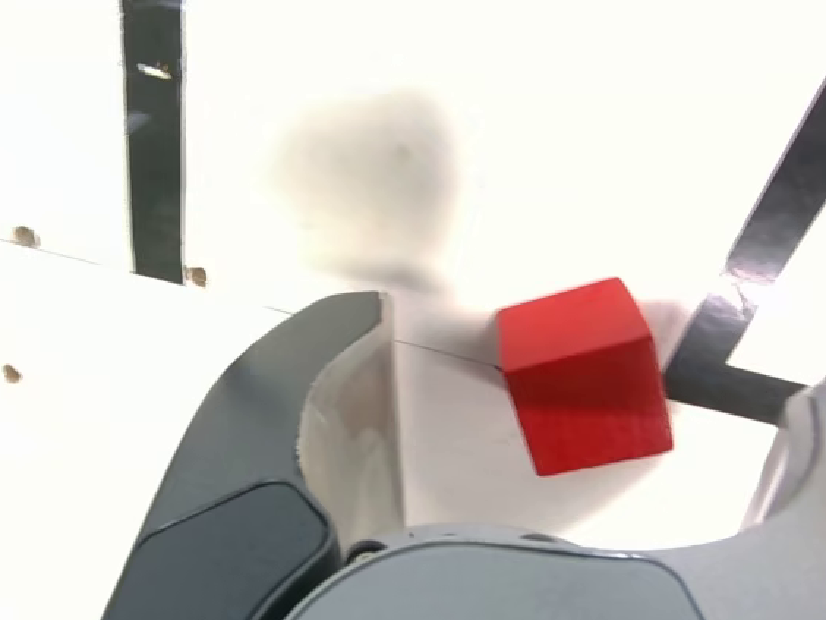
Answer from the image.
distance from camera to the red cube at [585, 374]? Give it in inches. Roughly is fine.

6

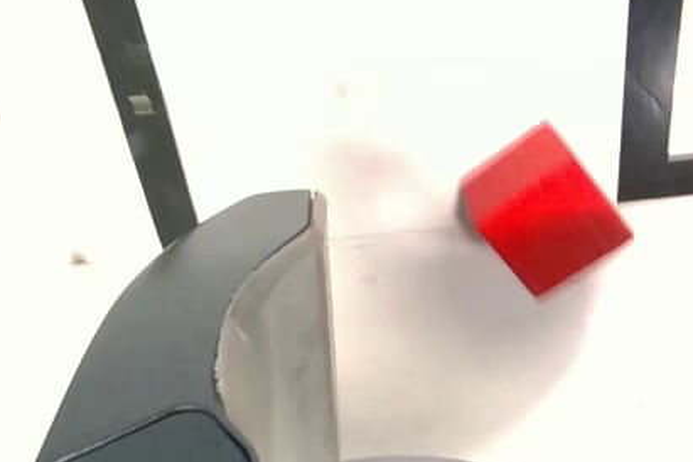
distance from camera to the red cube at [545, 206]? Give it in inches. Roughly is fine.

9

